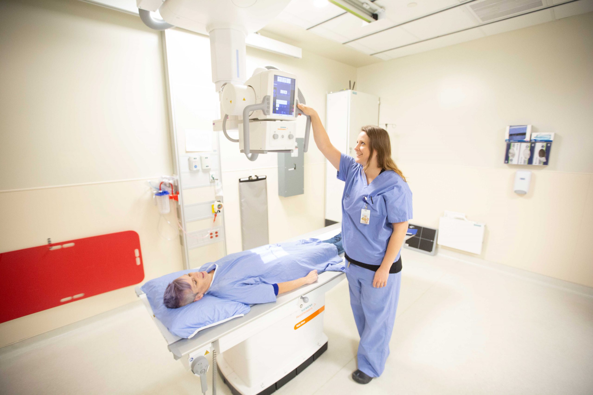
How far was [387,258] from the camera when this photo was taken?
1494 mm

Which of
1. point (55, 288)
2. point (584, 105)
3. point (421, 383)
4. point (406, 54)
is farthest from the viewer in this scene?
point (406, 54)

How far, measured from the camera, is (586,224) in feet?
8.58

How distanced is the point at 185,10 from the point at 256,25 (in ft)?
1.04

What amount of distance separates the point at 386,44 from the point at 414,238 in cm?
249

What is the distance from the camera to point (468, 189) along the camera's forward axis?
330 cm

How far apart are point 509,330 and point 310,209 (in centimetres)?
243

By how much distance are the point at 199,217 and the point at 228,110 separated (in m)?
1.60

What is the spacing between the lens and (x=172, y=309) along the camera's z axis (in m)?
1.33

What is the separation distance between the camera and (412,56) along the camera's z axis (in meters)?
3.57

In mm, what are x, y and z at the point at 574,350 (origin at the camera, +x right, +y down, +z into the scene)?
(1996, 1097, 1970)

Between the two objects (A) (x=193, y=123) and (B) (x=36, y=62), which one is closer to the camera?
(B) (x=36, y=62)

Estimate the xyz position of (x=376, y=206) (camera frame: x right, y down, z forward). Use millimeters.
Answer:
(430, 46, 1469)

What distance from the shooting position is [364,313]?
1.74m

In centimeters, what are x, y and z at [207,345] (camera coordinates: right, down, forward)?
(-38, 64, 119)

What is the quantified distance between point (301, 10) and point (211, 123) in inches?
50.5

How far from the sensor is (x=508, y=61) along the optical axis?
2.88 m

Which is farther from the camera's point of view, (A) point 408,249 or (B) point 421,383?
(A) point 408,249

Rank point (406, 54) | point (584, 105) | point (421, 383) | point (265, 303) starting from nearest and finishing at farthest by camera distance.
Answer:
point (265, 303) → point (421, 383) → point (584, 105) → point (406, 54)

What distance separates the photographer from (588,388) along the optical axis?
5.46 ft

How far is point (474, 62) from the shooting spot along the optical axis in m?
3.09

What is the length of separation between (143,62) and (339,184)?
2.60 m

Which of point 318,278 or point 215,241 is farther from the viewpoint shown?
point 215,241
